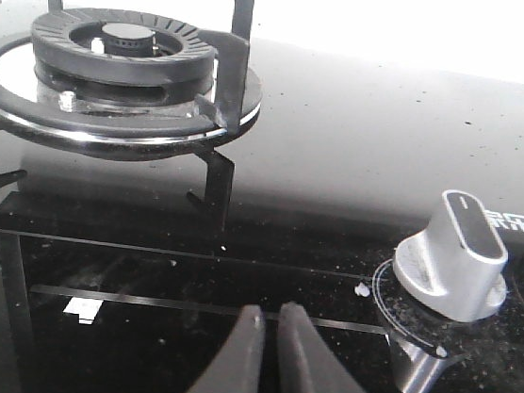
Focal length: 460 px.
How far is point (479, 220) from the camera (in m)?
0.170
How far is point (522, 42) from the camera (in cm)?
56.6
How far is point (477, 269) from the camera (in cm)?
15.5
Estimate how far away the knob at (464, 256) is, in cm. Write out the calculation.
Actual span: about 3.6 cm
Endpoints: (425, 304), (491, 226)
Apparent span = sqrt((491 - 425)^2 + (304 - 226)^2) = 102 px
Distance = focal length * actual span / apparent span = 460 * 3.6 / 102 = 16.2 cm
